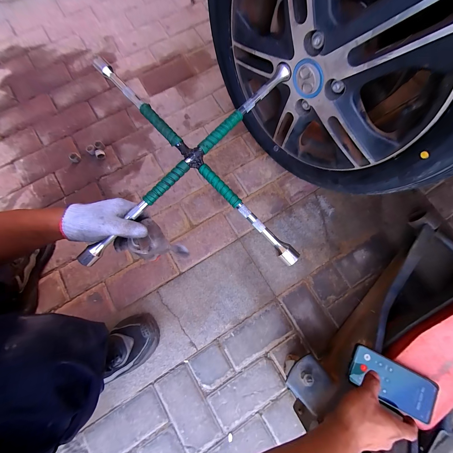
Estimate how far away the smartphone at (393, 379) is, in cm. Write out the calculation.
Edge pixels: (350, 362), (434, 406)
Real size parallel to the image plane ≈ 18.5 cm
Apparent size = sqrt((434 - 350)^2 + (406 - 362)^2) = 95 px
Focal length ≈ 190 px
Distance from the camera = focal length * real size / apparent size = 190 * 18.5 / 95 = 37.0 cm
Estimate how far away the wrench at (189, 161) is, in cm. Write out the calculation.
Edge pixels: (77, 257), (299, 255)
Real size parallel to the image plane ≈ 38.4 cm
Apparent size = sqrt((299 - 77)^2 + (257 - 255)^2) = 222 px
Distance from the camera = focal length * real size / apparent size = 190 * 38.4 / 222 = 32.9 cm
